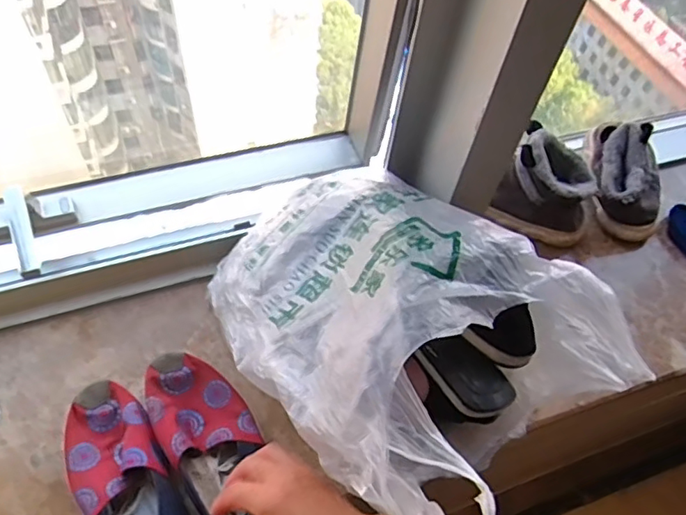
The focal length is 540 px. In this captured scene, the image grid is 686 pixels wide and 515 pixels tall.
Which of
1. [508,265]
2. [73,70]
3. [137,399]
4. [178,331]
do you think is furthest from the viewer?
[73,70]

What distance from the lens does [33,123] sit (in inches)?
26.50

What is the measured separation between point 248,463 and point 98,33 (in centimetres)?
57.4

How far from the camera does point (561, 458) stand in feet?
5.00

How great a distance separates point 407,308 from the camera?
410mm

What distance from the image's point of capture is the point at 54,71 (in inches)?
27.00

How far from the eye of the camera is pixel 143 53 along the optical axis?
73.3 centimetres

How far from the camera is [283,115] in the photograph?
0.81 m

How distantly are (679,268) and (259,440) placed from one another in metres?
0.66

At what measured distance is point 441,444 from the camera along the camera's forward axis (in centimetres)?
37.4

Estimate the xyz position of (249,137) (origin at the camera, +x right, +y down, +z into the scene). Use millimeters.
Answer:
(-141, -180, 824)

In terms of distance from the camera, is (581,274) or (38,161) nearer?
(581,274)

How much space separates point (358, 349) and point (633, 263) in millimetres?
568

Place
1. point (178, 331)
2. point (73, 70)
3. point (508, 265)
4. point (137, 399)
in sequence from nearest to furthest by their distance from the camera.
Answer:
point (508, 265) < point (137, 399) < point (178, 331) < point (73, 70)

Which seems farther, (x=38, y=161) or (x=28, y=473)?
(x=38, y=161)

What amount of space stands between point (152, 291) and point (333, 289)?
29.4cm

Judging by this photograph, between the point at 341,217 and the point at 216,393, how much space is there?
23.5 centimetres

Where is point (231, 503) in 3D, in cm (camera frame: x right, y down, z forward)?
(-9.2, 20.3, 43.4)

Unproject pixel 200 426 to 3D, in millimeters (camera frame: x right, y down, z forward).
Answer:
(-149, 178, 557)

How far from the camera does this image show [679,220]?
2.706 ft

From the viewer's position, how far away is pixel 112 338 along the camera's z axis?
2.071ft

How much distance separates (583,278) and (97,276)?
55.9cm

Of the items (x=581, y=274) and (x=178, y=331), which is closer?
(x=581, y=274)
